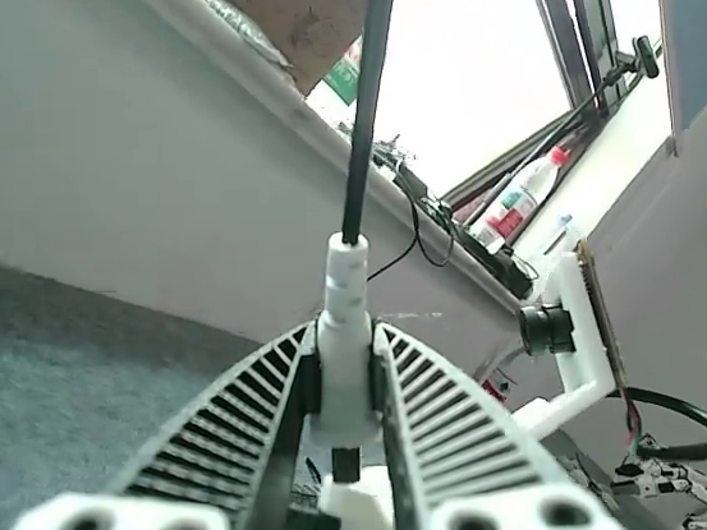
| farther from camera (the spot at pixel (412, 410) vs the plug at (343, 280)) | the plug at (343, 280) |
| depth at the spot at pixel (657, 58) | 1.098 m |
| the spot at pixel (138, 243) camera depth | 0.549 m |
